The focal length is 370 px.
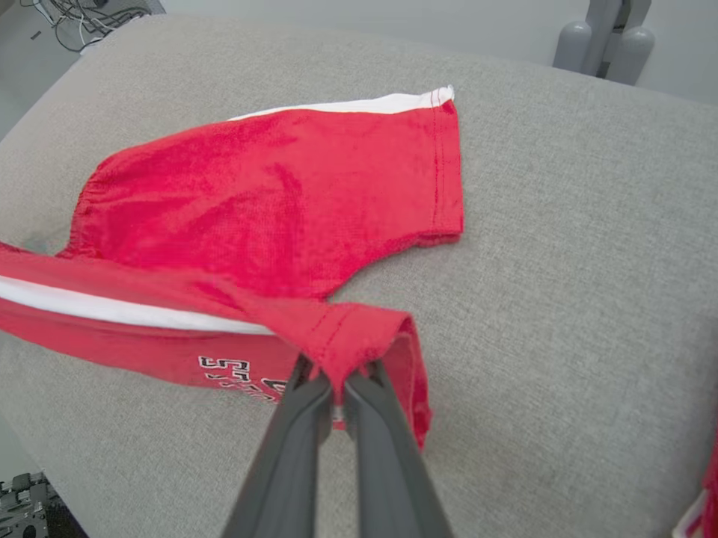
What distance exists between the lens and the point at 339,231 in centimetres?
26.9

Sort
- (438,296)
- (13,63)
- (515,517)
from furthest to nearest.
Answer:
(13,63) → (438,296) → (515,517)

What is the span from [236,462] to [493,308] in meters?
0.186

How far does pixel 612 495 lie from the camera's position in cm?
18.7

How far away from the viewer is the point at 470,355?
0.740 ft

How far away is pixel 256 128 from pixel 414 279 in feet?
0.598

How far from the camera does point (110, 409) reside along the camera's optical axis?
9.91 inches

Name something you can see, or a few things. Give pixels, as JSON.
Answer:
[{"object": "red hem", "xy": [340, 337]}]

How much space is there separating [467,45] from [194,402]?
606mm

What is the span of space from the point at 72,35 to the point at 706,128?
195.8 centimetres

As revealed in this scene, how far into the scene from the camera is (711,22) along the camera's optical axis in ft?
1.334

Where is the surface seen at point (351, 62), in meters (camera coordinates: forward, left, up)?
(0.371, 0.008, 0.209)

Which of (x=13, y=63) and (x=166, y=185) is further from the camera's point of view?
(x=13, y=63)

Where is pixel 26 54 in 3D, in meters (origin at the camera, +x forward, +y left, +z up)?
(1.534, 1.540, 1.003)

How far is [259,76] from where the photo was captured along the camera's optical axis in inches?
15.62

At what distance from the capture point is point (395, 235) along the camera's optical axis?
0.857ft

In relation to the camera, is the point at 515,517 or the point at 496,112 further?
the point at 496,112

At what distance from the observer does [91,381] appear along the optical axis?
0.264 m
